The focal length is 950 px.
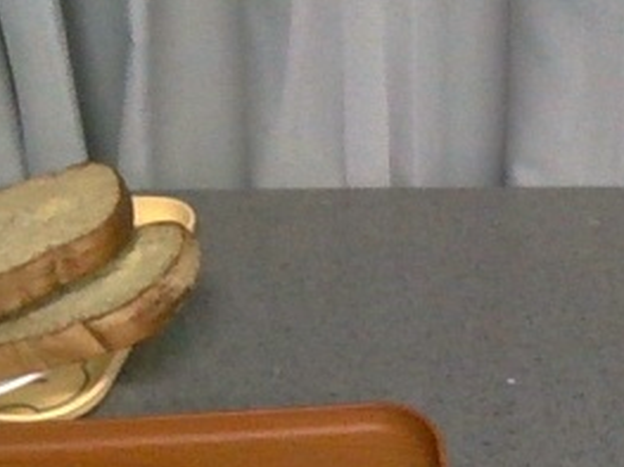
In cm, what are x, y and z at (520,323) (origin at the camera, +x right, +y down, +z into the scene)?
(11.9, 5.1, 52.9)

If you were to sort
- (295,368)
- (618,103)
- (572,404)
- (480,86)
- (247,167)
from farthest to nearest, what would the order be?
(247,167) > (480,86) > (618,103) > (295,368) > (572,404)

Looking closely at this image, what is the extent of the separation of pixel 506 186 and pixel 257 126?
0.183 meters

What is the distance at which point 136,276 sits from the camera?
0.487 metres

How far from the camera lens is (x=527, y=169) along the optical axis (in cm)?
65.9

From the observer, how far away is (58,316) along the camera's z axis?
474 millimetres

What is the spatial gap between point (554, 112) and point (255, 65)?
203mm

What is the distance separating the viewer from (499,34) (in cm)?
63.2

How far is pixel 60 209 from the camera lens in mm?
514

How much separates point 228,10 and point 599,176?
0.276 metres

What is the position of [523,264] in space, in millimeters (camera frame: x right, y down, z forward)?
(133, 19, 585)

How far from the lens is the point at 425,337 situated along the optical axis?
524mm

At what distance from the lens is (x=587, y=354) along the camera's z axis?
19.68 inches

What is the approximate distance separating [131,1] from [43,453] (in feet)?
1.001

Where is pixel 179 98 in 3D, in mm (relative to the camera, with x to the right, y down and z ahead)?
(-91, -94, 682)

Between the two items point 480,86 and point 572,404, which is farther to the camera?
point 480,86

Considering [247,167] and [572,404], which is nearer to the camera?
[572,404]

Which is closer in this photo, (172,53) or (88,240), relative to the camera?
(88,240)

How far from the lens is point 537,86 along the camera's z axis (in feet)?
2.043

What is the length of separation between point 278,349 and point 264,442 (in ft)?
0.253

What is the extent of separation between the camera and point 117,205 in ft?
1.652

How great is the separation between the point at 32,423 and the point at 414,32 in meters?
0.343

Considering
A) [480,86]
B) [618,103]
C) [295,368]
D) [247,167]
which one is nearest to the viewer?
[295,368]
